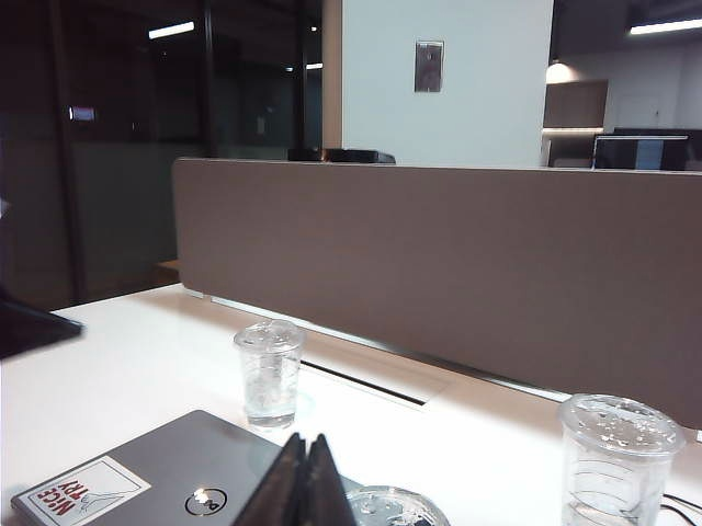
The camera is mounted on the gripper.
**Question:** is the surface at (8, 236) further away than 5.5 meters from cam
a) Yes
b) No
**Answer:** b) No

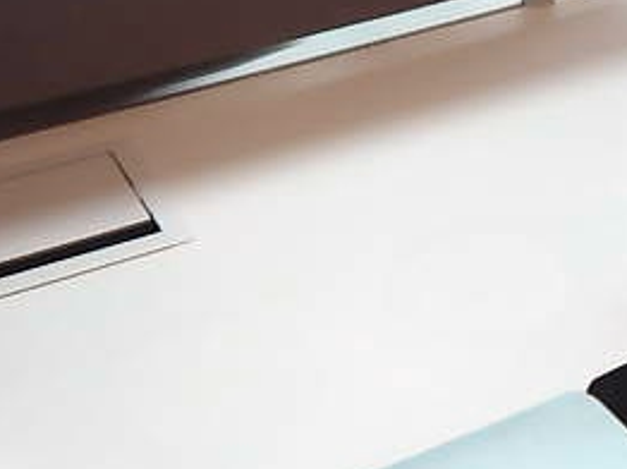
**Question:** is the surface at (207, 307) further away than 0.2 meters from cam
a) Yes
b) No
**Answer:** a) Yes

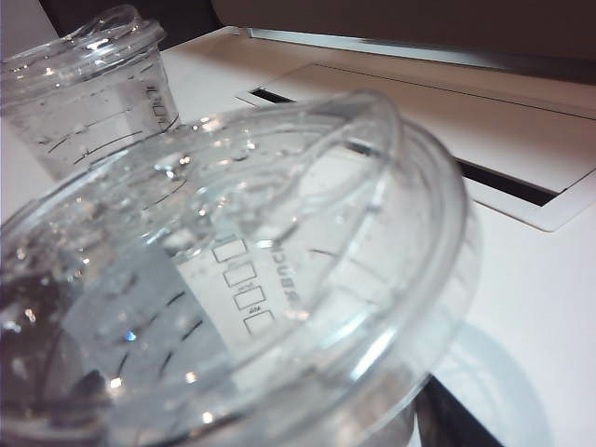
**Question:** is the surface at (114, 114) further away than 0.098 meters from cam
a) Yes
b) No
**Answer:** a) Yes

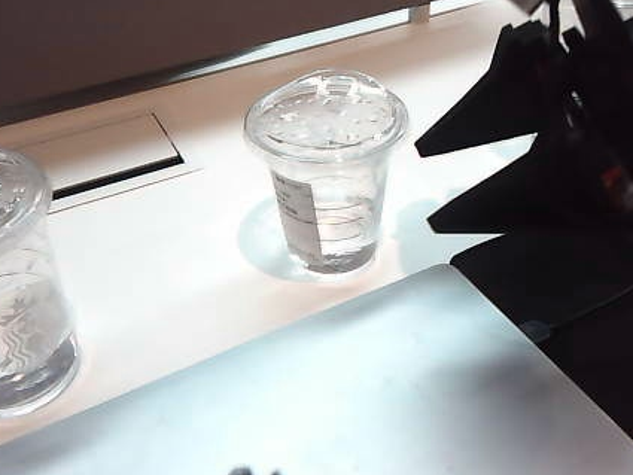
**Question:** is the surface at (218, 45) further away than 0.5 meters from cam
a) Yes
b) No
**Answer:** a) Yes

